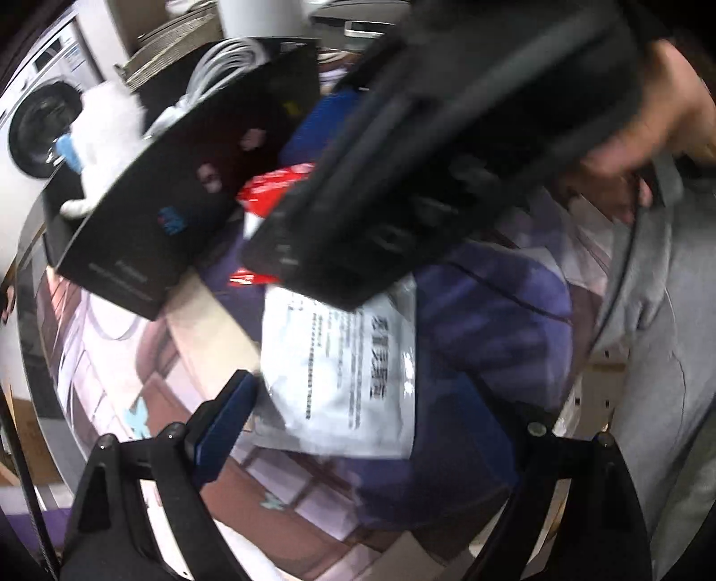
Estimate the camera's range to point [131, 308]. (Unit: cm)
The distance between the lens and point [131, 308] is 11.1 cm.

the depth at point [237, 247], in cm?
The distance between the lens and point [237, 247] is 14.5 cm.

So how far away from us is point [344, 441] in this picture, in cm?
Point [344, 441] has a depth from the camera of 11.0 cm.

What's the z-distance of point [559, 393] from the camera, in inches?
Point [559, 393] sits 4.7 in from the camera.

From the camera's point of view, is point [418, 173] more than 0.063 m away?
No.

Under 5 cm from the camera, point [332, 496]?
No.

